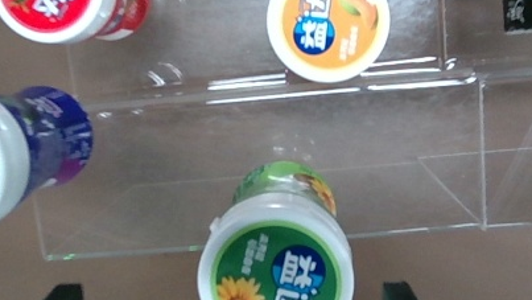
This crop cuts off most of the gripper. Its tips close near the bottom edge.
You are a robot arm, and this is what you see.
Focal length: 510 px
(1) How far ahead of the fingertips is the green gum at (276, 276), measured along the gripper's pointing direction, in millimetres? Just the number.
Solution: 19
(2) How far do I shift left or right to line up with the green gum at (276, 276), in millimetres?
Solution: 12 to the right
